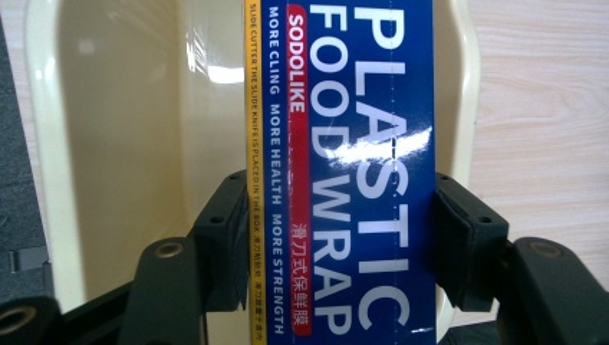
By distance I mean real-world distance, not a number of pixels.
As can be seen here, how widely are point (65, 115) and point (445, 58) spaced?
0.153m

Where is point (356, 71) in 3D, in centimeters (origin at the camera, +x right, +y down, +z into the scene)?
(1.4, -2.7, 8.3)

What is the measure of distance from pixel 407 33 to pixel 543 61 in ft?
1.031

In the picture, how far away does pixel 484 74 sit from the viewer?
299 millimetres

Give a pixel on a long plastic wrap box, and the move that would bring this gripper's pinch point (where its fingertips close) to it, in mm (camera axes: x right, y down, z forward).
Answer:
[345,173], offset (1, -7, -30)

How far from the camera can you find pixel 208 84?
255 millimetres

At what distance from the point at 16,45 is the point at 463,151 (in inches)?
12.16

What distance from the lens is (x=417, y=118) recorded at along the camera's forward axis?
3.35 inches

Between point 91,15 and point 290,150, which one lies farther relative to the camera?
point 91,15

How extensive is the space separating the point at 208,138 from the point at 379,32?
8.10 inches

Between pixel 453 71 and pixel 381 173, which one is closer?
pixel 381 173

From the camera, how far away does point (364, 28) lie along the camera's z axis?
83 mm

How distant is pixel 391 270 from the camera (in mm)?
84

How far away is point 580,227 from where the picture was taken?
35.8cm

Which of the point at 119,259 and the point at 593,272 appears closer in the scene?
the point at 119,259

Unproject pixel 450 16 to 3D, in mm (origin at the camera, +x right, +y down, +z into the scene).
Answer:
(65, -70, 138)

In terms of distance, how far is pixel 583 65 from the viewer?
317mm

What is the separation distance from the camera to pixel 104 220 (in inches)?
5.22
